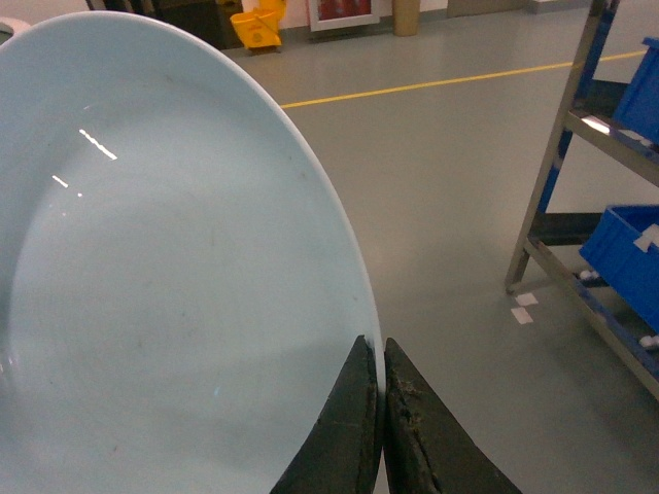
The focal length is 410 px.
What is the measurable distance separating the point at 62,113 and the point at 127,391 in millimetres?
92

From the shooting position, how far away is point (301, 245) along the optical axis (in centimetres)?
10.2

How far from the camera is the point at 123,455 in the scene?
0.444 feet

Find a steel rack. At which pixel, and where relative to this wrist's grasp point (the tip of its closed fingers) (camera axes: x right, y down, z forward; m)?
(616, 147), offset (0.606, -0.262, 0.796)

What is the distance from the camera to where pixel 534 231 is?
126.6cm

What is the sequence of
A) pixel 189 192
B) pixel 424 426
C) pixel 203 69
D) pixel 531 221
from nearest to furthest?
pixel 424 426 < pixel 203 69 < pixel 189 192 < pixel 531 221

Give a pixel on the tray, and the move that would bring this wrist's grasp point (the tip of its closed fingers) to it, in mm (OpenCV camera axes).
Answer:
[175, 288], offset (-58, -13, 24)

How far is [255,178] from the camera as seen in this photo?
0.11 metres

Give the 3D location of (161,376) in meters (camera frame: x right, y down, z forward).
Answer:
(-0.055, 0.038, 0.130)

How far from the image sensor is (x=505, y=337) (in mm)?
1342

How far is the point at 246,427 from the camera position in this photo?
12.0 centimetres

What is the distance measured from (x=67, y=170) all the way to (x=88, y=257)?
0.03 metres

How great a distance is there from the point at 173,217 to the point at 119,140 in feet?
0.10

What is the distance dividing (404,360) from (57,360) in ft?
0.41

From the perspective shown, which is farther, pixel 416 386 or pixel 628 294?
pixel 628 294

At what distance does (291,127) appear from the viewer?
3.43 inches

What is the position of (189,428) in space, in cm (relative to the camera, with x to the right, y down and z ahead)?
(-4.5, 5.4, 12.8)

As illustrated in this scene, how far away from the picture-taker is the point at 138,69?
112 mm

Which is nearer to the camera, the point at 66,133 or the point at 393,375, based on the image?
the point at 393,375
